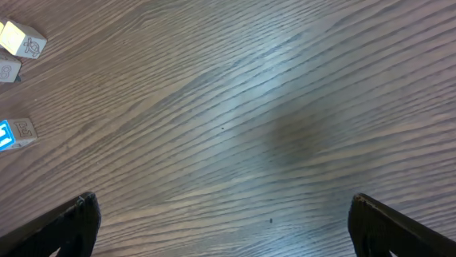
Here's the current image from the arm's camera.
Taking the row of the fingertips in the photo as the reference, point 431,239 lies below it.
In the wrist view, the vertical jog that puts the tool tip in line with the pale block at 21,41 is 2.3 cm up.
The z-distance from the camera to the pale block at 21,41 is 29.8 cm.
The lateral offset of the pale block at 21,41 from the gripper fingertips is 23.5 cm left.
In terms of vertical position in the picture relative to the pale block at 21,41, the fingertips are further down.
